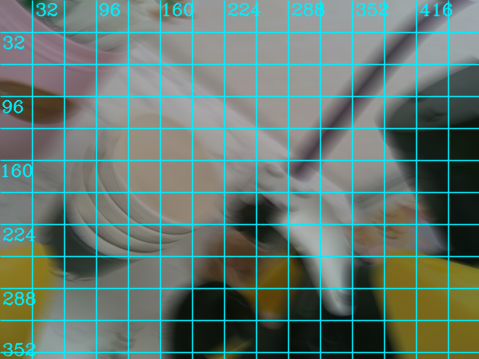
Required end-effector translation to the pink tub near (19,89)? 14.7 centimetres to the left, 0.2 centimetres up and 16.4 centimetres forward.
